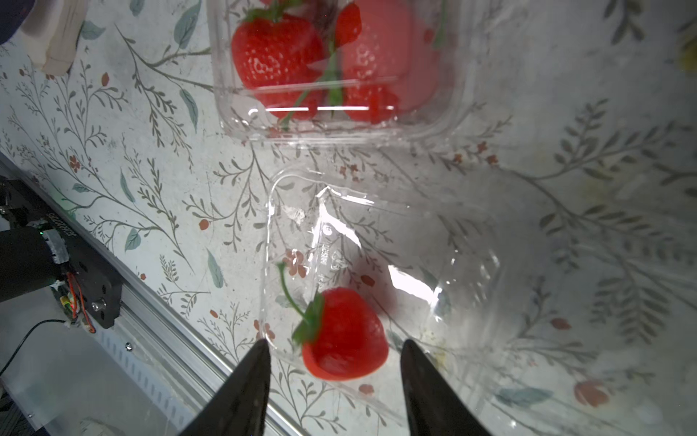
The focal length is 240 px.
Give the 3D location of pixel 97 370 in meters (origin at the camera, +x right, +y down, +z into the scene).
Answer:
(-0.303, 0.183, 0.307)

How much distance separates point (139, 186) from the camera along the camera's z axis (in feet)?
0.66

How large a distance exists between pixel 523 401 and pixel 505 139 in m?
0.12

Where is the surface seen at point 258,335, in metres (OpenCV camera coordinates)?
(-0.059, 0.085, 0.183)

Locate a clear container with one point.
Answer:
[471,264]

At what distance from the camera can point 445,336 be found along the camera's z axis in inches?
5.05

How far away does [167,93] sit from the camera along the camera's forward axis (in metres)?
0.17

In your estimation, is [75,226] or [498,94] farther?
[75,226]

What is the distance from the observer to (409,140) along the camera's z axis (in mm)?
115

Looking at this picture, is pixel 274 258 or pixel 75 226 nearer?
pixel 274 258

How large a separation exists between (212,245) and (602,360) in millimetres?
223

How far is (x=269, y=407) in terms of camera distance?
0.07 m

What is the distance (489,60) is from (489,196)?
2.02 inches

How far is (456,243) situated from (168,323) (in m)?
0.26

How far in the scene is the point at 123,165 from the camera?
20.2cm

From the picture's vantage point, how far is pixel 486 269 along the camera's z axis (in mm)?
114

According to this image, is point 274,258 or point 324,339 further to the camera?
point 274,258

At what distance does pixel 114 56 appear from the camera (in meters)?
0.18
